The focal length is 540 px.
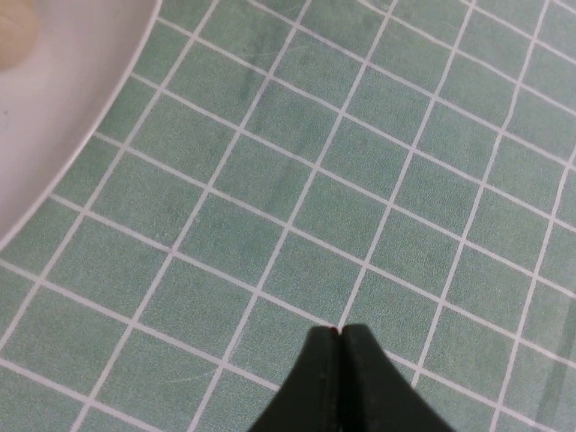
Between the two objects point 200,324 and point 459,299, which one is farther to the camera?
point 459,299

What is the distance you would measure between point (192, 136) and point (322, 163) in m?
0.076

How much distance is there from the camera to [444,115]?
0.344 m

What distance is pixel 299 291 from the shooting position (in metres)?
0.296

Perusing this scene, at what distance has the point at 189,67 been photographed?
324mm

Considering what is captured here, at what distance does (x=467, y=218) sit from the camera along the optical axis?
32.5 cm

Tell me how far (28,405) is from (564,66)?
0.383m

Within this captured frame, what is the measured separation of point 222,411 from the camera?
272mm

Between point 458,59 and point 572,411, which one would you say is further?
point 458,59

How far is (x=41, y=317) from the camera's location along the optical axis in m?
0.272

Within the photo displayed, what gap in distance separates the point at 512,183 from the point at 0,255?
0.292 metres

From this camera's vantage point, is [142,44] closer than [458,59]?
Yes

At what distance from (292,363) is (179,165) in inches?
4.91

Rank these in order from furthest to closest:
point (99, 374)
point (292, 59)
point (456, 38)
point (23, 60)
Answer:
1. point (456, 38)
2. point (292, 59)
3. point (23, 60)
4. point (99, 374)

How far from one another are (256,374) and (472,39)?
0.852 feet

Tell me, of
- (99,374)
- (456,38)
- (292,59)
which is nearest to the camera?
(99,374)

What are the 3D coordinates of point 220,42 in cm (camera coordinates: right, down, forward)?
(-4.0, -10.4, 33.3)

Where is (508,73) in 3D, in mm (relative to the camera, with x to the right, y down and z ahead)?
(148, -96, 362)

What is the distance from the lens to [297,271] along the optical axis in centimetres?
29.9

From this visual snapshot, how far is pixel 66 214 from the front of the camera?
28.9cm

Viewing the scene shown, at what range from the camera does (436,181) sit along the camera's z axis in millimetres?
329

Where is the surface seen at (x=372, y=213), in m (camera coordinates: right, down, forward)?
(0.050, -0.002, 0.316)

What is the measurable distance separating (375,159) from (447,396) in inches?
5.55
